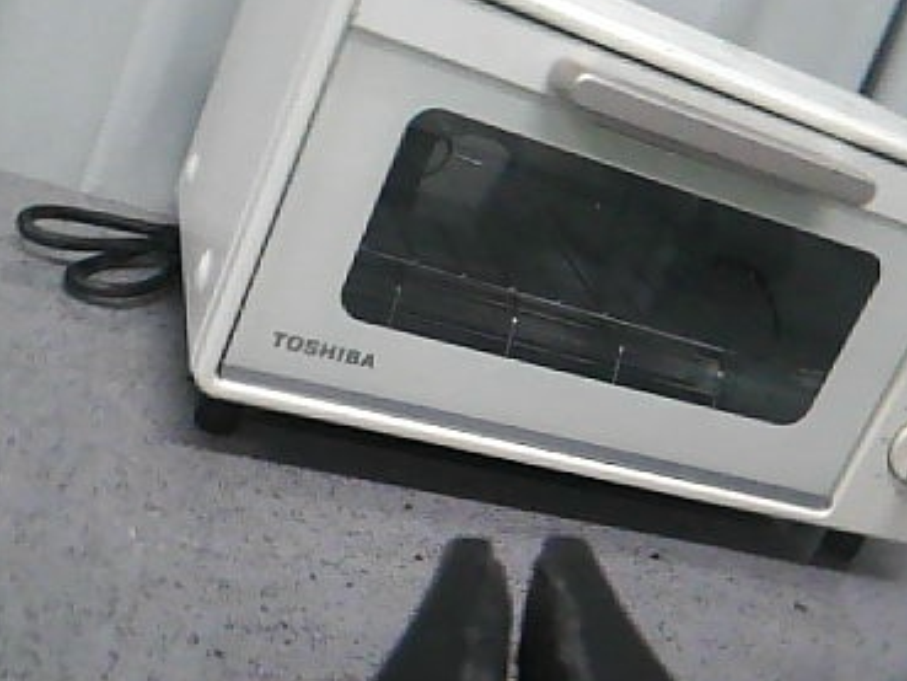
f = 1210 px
* **finger-to-long handle gap:** 35 cm
